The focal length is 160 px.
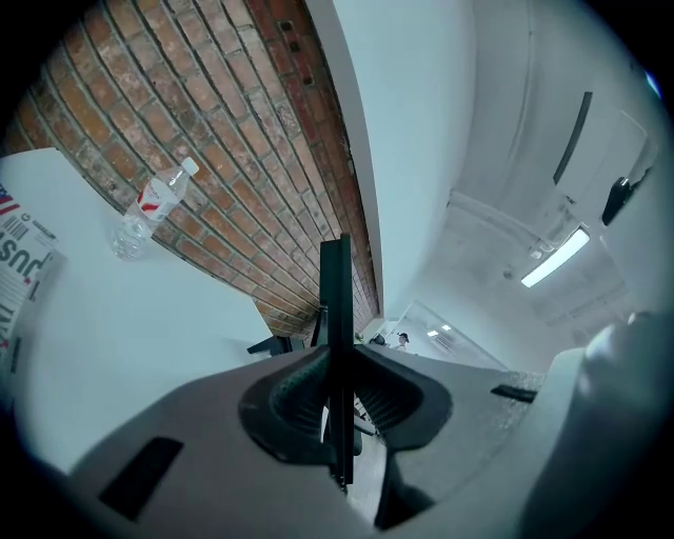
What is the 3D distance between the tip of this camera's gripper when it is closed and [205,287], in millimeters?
500

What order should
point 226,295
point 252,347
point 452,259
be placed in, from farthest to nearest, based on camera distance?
point 452,259 → point 226,295 → point 252,347

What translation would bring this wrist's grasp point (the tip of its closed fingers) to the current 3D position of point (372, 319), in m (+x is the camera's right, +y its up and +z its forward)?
(0.607, -0.912, 2.744)

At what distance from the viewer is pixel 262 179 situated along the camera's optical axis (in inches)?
16.99

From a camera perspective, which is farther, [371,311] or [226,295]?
[371,311]

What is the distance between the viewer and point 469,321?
7.817 feet

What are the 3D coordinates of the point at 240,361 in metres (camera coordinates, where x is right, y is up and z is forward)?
(-0.225, -0.215, 0.299)

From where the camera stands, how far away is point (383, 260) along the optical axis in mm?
1127

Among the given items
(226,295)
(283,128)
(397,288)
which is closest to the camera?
(283,128)

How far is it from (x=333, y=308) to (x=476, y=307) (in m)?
3.56

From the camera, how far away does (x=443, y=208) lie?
171.8 cm

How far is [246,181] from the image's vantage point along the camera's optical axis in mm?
402

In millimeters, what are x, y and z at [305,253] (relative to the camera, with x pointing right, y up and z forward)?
(-159, 70, 748)

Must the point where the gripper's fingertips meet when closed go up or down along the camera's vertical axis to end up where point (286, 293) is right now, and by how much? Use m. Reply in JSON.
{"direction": "down", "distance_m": 0.079}

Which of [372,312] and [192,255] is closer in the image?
[192,255]

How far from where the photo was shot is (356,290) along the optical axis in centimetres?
147.2

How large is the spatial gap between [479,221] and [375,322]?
7.711 ft

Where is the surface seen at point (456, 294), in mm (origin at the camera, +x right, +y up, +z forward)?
(2288, -517, 2681)

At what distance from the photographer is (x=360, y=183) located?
2.150 feet

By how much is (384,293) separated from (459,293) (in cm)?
208.6

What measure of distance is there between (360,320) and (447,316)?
1744 mm

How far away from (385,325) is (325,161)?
3.17m

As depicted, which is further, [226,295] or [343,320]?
[226,295]

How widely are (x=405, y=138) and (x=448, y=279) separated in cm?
310.5

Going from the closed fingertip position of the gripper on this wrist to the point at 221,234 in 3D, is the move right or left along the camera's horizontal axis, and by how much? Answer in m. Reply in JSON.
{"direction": "left", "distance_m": 0.378}

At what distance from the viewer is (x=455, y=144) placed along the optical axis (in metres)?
0.97

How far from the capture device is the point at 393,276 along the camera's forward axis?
5.149 feet
